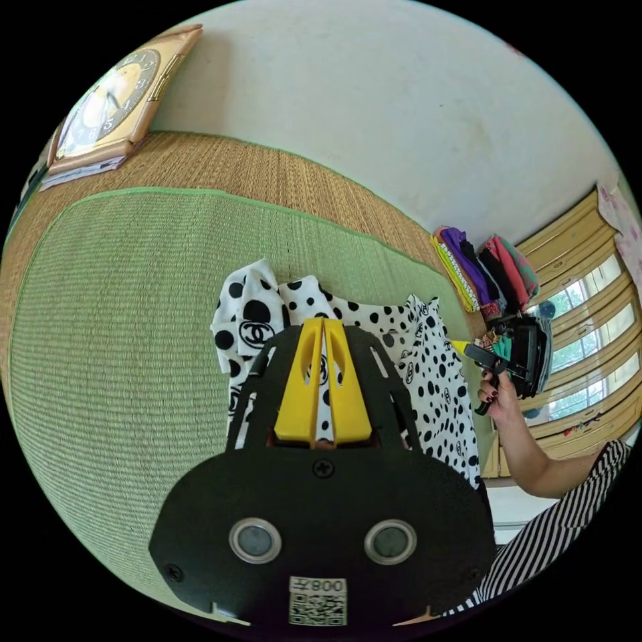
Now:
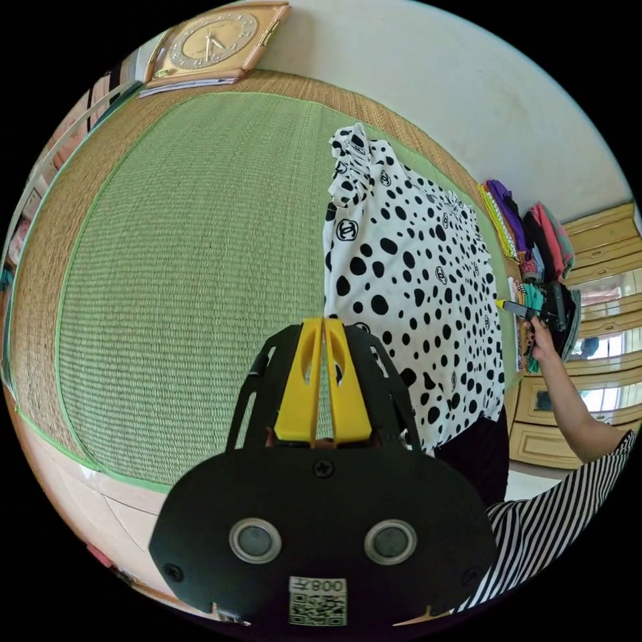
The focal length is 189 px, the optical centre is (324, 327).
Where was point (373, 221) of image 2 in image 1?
hidden
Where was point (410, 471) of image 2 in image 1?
on the gripper
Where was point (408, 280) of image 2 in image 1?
hidden
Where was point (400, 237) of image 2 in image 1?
hidden
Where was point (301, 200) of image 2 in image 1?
[192, 416]
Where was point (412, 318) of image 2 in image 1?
hidden
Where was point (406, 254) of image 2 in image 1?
hidden
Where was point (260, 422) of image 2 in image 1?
on the gripper
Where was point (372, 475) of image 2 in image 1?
on the gripper
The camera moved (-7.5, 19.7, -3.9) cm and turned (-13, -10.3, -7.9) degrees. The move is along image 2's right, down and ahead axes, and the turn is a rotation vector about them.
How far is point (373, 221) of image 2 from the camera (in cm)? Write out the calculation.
Same point in image 1: hidden, so can't triangulate
Depth by eye ~ 25.5 cm
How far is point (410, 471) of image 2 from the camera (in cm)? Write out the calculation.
Same point in image 1: it moves with the camera, so can't triangulate
Depth by eye ~ 4.4 cm
